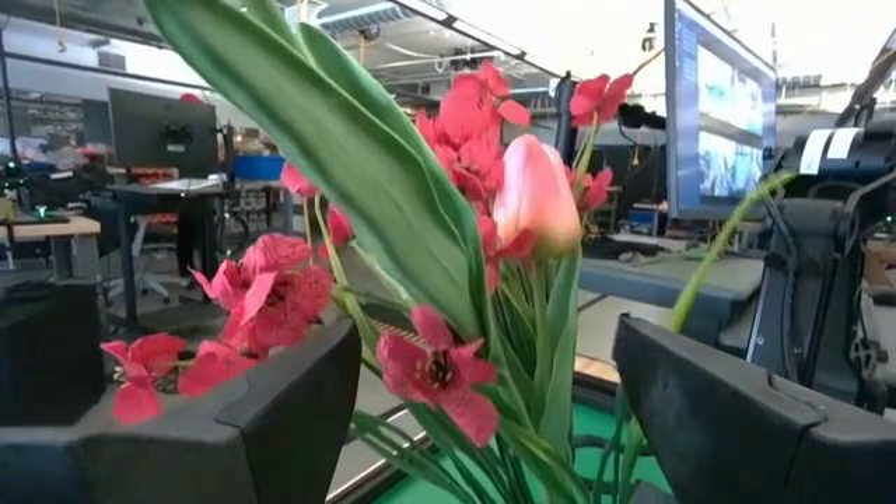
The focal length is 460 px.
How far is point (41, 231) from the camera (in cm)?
200.2
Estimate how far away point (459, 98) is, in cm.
18.2
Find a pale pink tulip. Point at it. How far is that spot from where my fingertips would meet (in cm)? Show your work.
Where the fingertips would meet: at (494, 335), depth ≈ 11.0 cm
Pale pink tulip: at (534, 209), depth ≈ 15.2 cm
Forward = object depth - fingertip depth = 15.2 - 11.0 = 4.2 cm
Right of the fingertips ≈ 1.7 cm
Down from the fingertips ≈ -3.5 cm
Total distance = √(forward² + right² + down²) = √(4.2² + 1.7² + (-3.5)²) = 5.7 cm
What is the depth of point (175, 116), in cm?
259.1
